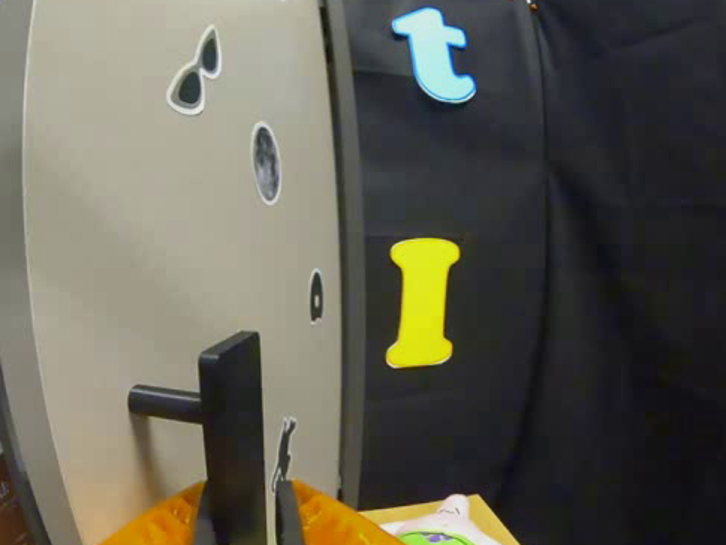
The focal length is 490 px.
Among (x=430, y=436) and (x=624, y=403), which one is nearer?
(x=624, y=403)

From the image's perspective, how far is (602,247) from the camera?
100.3 cm

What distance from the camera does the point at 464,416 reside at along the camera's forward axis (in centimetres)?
114.9

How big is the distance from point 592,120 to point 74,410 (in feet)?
3.863

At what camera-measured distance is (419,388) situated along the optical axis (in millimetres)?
1093

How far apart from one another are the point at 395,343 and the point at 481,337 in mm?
229

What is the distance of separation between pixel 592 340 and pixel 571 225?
309 millimetres

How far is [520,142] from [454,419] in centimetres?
78.4

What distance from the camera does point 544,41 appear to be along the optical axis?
111.0 centimetres

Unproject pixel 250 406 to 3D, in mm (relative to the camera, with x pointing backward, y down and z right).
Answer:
(-127, 43, -30)

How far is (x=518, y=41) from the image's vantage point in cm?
112.1

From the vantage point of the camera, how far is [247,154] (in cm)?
23.1

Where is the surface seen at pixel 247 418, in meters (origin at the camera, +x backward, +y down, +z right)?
(-0.124, 0.046, -0.030)

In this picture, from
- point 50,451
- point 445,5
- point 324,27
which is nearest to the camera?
point 50,451

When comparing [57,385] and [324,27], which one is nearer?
[57,385]

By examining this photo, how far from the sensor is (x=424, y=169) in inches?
40.89

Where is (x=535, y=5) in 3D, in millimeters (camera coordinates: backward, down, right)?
(-1107, -829, 546)

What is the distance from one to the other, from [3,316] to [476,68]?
1.202 meters

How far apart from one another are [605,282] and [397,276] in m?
0.486

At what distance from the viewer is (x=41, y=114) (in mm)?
94

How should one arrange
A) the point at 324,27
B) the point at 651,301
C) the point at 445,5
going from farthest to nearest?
the point at 445,5 > the point at 651,301 > the point at 324,27

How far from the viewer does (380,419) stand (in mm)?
1069
